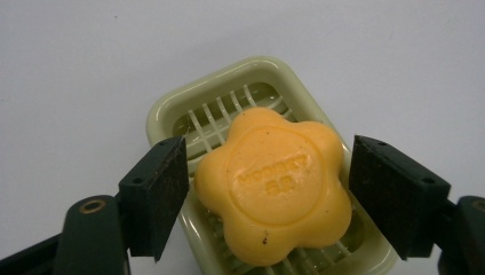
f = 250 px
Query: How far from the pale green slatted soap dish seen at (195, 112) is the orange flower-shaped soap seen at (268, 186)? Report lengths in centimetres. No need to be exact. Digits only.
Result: 7
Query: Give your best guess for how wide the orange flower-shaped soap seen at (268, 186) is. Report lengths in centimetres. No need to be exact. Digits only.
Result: 5
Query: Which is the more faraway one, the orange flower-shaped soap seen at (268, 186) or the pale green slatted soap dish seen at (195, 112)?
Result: pale green slatted soap dish
